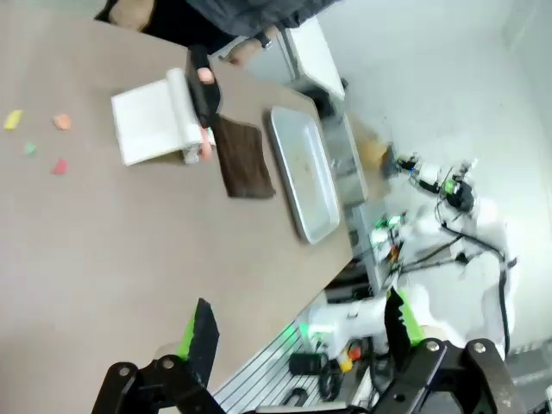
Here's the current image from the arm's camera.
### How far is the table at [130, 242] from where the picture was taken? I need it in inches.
14.6

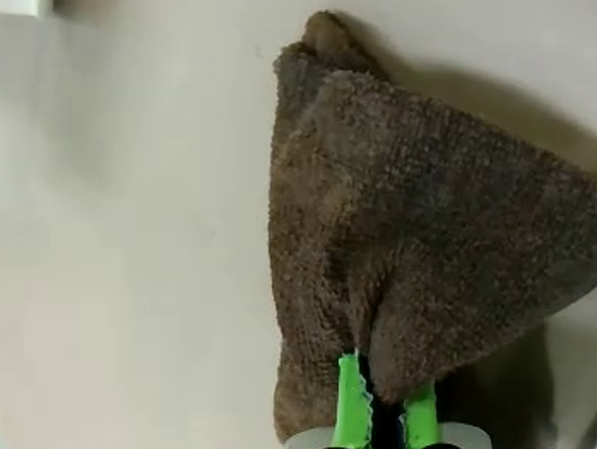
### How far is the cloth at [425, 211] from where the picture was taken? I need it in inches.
5.4

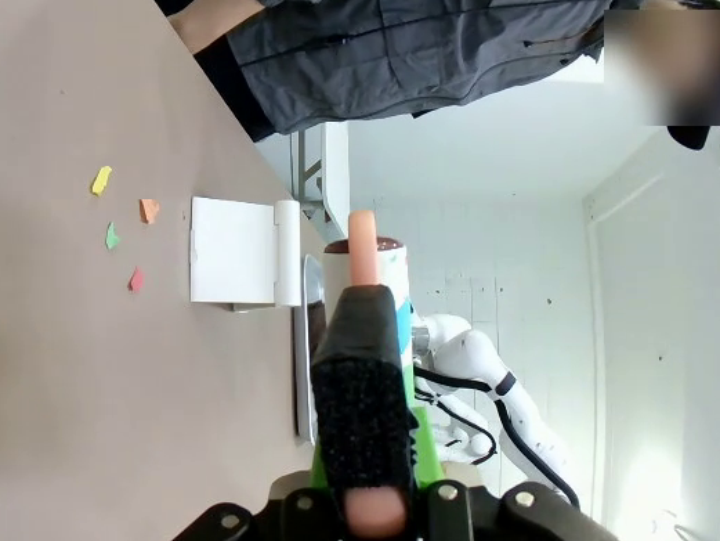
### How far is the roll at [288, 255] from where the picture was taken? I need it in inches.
19.6

